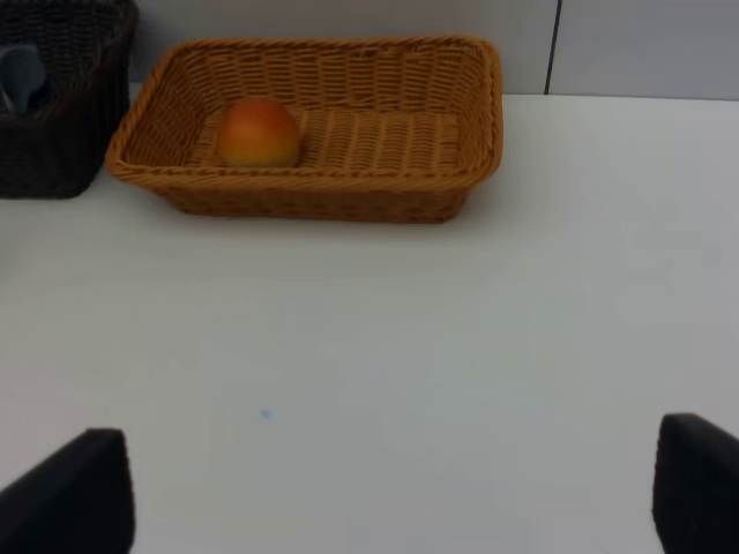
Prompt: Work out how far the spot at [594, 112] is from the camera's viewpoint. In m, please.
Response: Roughly 0.661 m

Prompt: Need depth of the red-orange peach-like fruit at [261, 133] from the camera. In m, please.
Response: Roughly 0.563 m

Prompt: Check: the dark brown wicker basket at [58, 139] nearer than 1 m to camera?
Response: Yes

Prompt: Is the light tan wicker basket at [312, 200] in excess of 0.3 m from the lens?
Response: Yes

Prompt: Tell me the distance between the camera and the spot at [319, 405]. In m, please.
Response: Roughly 0.450 m

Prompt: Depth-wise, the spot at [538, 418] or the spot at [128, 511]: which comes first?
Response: The spot at [128, 511]

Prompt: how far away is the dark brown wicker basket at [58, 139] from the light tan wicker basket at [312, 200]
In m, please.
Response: Roughly 0.202 m

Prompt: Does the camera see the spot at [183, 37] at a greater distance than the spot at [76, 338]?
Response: Yes

